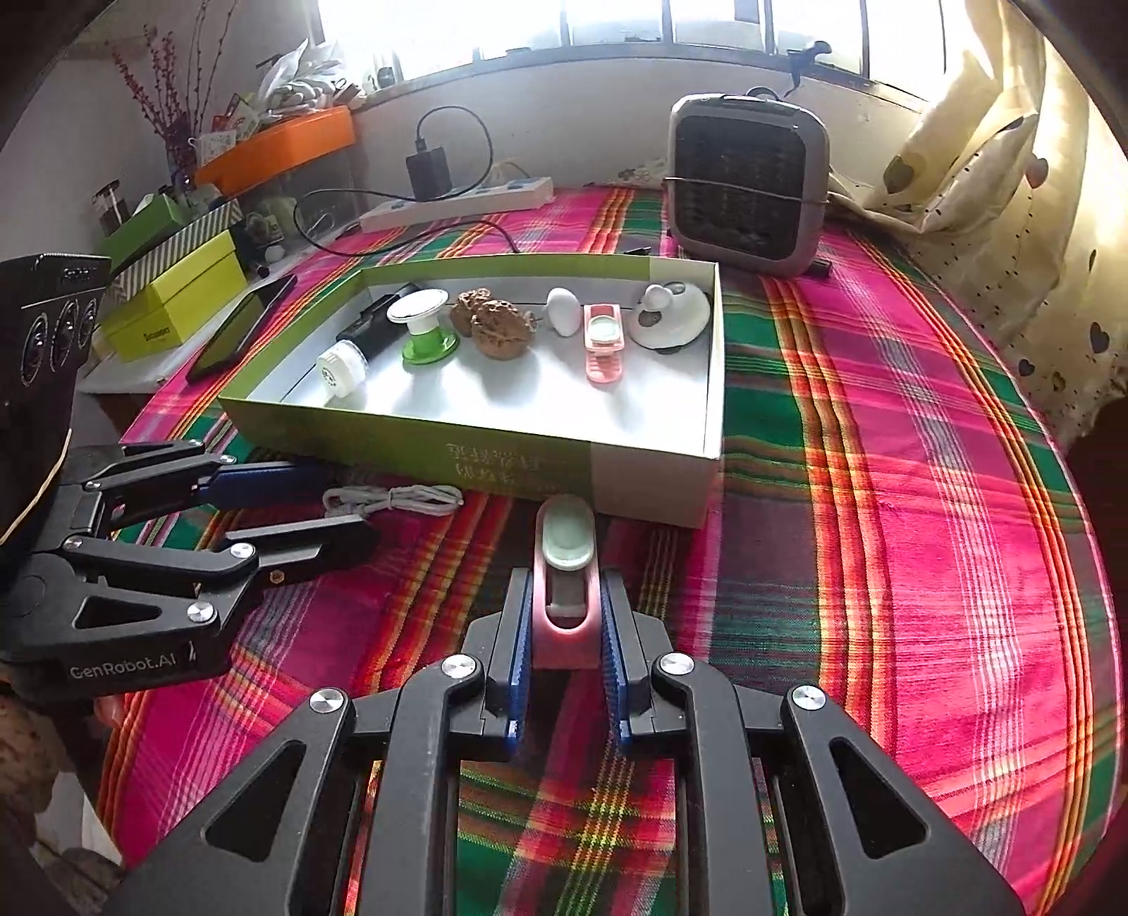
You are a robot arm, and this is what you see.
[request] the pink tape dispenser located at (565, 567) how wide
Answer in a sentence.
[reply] The width across the pink tape dispenser located at (565, 567) works out to 1.7 centimeters.
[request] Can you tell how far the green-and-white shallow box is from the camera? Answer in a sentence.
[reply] The distance from the camera to the green-and-white shallow box comes out to 13.3 centimeters.
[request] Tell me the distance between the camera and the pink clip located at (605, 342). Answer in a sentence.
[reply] Relative to the camera, the pink clip located at (605, 342) sits at a depth of 18.2 centimeters.
